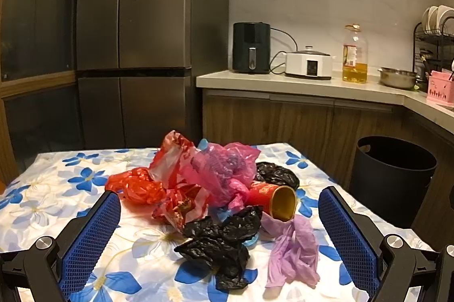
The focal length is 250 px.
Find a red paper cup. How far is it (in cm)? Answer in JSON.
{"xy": [273, 200], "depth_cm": 34.9}
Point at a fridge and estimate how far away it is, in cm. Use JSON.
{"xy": [138, 9], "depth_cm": 98.7}
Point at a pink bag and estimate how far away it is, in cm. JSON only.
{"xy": [222, 170], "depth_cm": 35.1}
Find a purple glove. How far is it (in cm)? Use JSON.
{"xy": [293, 250], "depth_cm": 28.2}
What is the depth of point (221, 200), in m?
0.345
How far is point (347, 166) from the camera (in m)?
1.042
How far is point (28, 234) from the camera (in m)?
0.261
